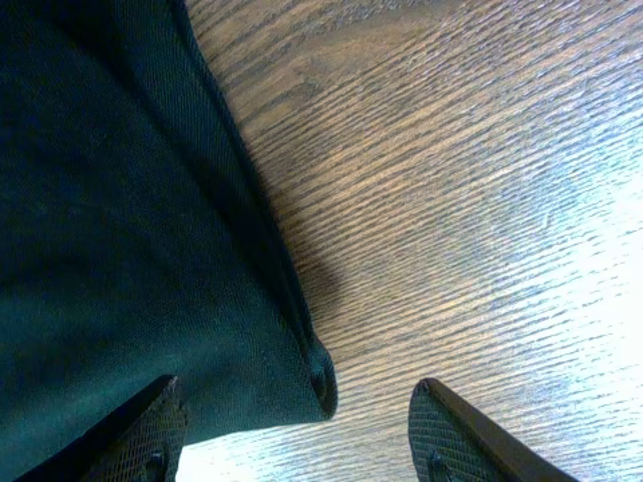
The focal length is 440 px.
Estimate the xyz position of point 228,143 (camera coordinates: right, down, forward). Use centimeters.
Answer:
(-2.6, -2.7, 12.0)

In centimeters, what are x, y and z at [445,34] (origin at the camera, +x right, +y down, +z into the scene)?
(2.9, -4.9, 10.3)

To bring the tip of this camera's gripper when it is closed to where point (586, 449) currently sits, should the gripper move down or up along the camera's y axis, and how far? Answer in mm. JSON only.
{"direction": "down", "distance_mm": 27}

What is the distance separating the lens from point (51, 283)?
0.148 m

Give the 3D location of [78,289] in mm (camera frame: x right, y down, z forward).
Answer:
(-85, 17, 147)

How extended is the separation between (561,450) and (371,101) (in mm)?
116

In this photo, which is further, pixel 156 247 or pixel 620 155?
pixel 156 247

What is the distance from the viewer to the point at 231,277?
0.133 metres

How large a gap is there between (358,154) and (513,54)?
1.67 inches

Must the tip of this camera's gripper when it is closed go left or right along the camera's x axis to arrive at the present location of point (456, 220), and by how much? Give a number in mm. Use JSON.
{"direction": "right", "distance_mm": 41}

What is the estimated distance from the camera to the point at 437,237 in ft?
0.390

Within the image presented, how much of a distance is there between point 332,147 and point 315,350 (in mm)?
62

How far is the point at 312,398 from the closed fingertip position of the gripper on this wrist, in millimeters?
47

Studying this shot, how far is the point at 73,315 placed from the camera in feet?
0.494

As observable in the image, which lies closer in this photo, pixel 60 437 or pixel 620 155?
pixel 620 155

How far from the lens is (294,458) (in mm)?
153

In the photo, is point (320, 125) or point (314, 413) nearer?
point (320, 125)

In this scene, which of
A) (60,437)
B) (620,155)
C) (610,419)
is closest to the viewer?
(620,155)

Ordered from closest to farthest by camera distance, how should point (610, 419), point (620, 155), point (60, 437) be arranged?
point (620, 155) < point (610, 419) < point (60, 437)

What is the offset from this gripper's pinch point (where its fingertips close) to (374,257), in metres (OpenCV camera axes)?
(0.021, -0.030, 0.029)

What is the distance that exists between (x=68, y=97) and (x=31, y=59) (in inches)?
0.60

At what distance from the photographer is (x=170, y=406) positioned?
0.290ft

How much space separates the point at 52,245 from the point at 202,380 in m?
0.069

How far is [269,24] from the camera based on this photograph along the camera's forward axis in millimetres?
109

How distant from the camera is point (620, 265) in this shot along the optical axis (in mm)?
113

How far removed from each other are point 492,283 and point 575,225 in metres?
0.025

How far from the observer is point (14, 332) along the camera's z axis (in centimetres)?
15.8
